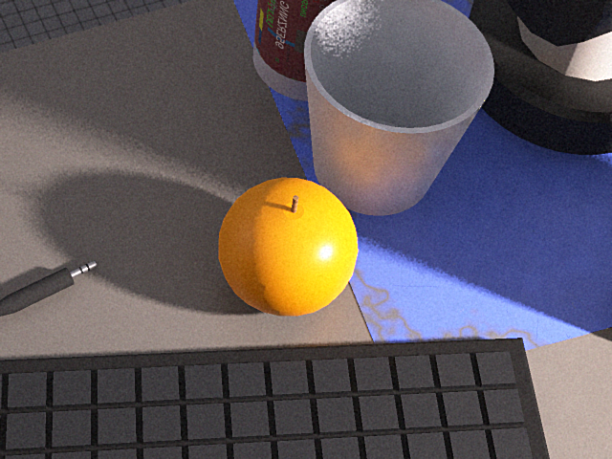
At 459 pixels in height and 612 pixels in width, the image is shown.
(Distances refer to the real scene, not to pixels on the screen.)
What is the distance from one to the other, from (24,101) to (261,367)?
0.203 m

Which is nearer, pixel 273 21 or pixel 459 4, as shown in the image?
pixel 273 21

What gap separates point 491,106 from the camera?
2.069 ft

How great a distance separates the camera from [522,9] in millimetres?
590

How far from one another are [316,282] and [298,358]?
0.122ft

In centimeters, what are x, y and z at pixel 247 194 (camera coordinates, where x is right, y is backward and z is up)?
(-2.7, -53.6, 1.6)

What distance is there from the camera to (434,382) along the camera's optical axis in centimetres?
53.3

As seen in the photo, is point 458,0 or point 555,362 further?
point 458,0

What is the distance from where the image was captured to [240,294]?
53.5 cm

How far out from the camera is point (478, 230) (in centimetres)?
59.9

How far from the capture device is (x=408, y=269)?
0.582m

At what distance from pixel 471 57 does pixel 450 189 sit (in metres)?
0.078

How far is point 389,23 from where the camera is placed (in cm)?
58.1

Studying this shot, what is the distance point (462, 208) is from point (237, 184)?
4.57 inches

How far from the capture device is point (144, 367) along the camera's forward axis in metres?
0.523

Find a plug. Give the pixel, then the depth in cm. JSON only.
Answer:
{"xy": [41, 289], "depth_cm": 54.6}

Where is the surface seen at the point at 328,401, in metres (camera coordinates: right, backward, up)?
(0.010, -0.519, -0.076)

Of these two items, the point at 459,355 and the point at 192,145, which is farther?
the point at 192,145
